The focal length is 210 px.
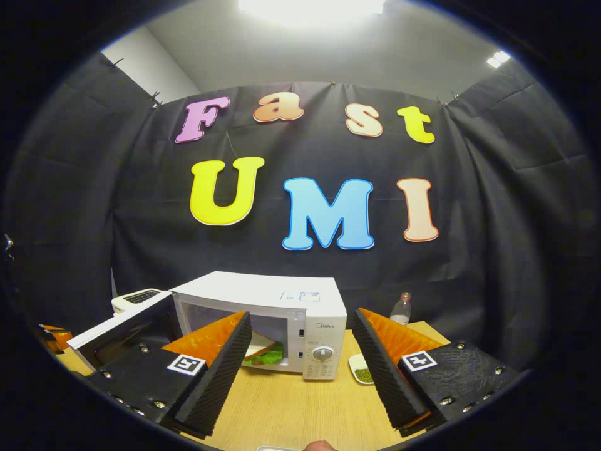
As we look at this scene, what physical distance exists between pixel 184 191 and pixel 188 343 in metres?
0.82

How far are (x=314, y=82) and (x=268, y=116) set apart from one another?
37.5 centimetres

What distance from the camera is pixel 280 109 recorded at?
2.567 ft

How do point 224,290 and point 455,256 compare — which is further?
point 455,256

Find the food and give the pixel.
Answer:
(267, 356)

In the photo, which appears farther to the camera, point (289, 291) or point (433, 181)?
point (433, 181)

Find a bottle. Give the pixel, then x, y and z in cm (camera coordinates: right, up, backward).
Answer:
(400, 307), at (28.0, -25.8, -46.7)

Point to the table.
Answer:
(297, 401)

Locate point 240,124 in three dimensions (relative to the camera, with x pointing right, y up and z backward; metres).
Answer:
(-0.272, 0.524, -0.779)

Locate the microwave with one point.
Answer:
(272,319)

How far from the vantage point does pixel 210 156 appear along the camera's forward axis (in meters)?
0.76

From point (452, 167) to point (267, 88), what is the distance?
101.4 cm

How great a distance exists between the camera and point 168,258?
28.07 inches

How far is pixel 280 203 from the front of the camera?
730 mm

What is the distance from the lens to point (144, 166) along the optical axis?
2.417 ft

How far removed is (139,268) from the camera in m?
0.69

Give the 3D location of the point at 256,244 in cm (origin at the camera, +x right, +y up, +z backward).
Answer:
(-15.8, -7.9, -71.6)

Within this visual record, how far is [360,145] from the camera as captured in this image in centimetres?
74.6

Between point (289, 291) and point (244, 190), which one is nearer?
point (289, 291)

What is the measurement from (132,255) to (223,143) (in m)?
0.72

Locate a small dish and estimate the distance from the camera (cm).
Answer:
[362, 373], 33.7 cm

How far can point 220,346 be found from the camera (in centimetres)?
8.6
